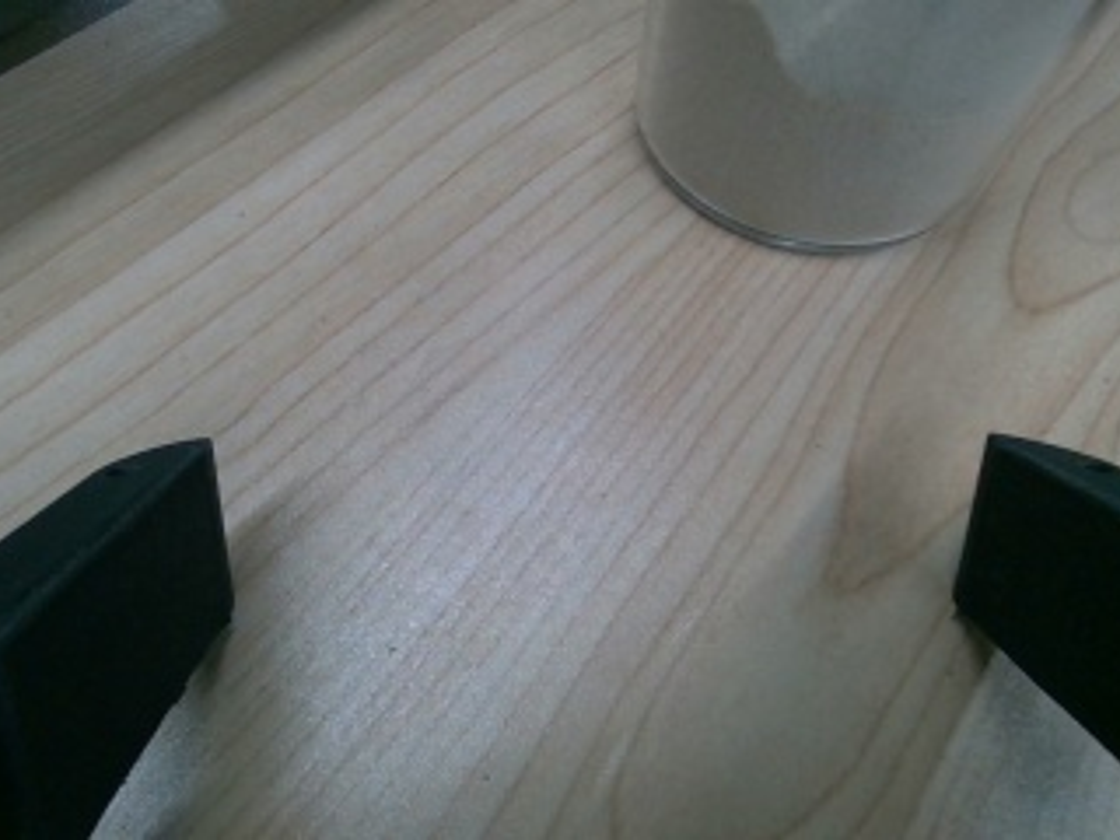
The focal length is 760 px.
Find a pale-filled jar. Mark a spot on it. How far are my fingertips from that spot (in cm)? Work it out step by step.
Where the fingertips would meet: at (581, 465), depth ≈ 11.2 cm
Pale-filled jar: at (838, 120), depth ≈ 9.5 cm
Ahead = object depth − fingertip depth = 9.5 − 11.2 = -1.7 cm
Right of the fingertips ≈ 3.1 cm
Down from the fingertips ≈ -4.5 cm
Straight-line distance = √(ahead² + right² + down²) = √((-1.7)² + 3.1² + (-4.5)²) = 5.7 cm
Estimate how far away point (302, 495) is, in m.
0.097
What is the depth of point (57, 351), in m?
0.106
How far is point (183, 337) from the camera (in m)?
0.107
